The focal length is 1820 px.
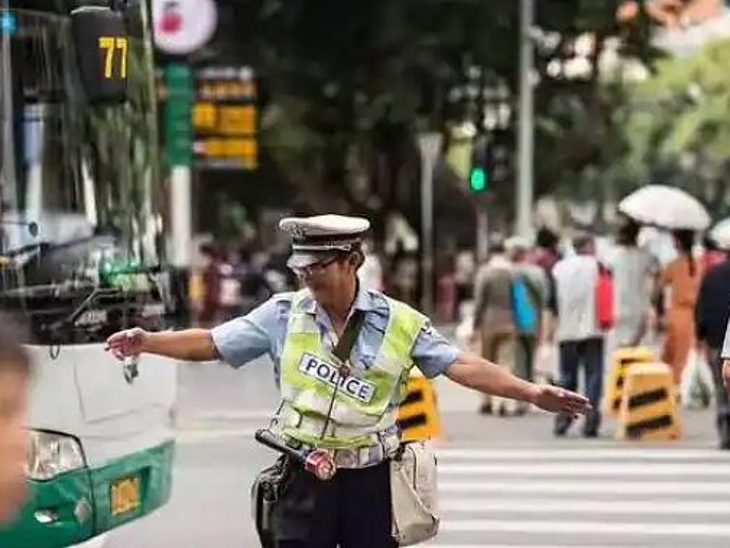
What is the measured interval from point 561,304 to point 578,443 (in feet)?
4.02

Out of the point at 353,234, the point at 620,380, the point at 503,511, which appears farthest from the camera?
the point at 620,380

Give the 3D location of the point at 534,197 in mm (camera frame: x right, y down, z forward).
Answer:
(2883, -1306, 30920)

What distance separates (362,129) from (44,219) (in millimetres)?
23026

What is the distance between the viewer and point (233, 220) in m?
53.4

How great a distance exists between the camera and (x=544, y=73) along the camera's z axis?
29.4 m

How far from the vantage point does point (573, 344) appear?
1545 centimetres

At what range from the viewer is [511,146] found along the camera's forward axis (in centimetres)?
2966

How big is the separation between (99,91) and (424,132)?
21.9 m

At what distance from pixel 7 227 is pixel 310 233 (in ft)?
7.40

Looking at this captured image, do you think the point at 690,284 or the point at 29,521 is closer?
the point at 29,521

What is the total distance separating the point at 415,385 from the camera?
14.1 meters

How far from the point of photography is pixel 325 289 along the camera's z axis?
17.2 feet

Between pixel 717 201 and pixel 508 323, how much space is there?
1979 inches

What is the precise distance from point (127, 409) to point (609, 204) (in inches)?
2724

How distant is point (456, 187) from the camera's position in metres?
42.9

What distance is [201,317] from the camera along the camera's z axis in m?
29.1

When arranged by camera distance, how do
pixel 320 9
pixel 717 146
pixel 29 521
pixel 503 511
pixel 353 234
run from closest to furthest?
pixel 353 234
pixel 29 521
pixel 503 511
pixel 320 9
pixel 717 146

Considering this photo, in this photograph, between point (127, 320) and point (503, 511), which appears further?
point (503, 511)

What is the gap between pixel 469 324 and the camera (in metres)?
18.8

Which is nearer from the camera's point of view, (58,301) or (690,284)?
(58,301)

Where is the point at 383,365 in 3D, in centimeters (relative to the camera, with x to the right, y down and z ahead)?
(5, 27, 531)

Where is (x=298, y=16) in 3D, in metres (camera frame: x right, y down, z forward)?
(-1.02, -3.97, 28.00)
